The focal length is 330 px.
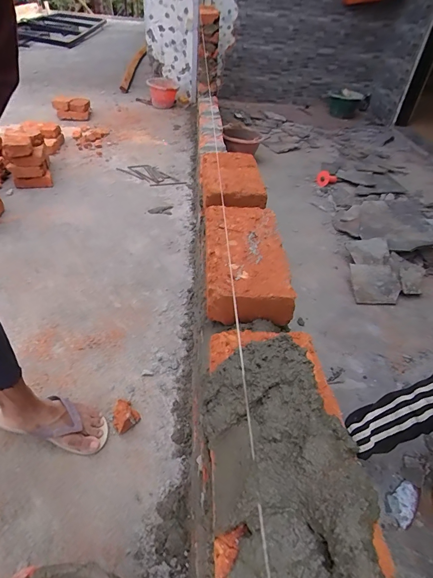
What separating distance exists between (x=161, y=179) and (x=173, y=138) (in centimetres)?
65.4

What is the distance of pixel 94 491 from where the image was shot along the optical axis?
26.25 inches

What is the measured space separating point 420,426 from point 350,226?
98.5cm

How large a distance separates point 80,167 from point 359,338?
5.255ft

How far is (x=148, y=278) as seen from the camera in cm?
115.4

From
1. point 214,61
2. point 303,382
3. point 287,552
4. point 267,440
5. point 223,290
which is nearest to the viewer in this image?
point 287,552

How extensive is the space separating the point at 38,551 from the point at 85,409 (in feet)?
0.841

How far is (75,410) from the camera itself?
0.747m

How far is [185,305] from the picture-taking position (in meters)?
1.065

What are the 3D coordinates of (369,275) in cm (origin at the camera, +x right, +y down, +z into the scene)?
(53.6, -4.7, 117.1)

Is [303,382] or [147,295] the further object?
[147,295]

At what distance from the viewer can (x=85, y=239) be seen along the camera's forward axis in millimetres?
1284

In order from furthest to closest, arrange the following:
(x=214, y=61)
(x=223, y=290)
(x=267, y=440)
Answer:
(x=214, y=61) > (x=223, y=290) > (x=267, y=440)

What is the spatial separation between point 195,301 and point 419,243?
85.0 centimetres

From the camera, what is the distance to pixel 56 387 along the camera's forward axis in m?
0.832

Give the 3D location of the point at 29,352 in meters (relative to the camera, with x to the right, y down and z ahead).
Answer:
(-0.501, 0.172, 0.898)

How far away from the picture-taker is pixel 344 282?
1.193m

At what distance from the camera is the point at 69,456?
2.331 ft

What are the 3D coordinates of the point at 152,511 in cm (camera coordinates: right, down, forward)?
(-12.3, 42.9, 64.6)

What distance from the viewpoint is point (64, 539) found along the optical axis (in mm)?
605

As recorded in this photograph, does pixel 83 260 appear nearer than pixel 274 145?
Yes

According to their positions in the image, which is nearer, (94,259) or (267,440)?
(267,440)

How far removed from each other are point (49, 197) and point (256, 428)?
1635mm
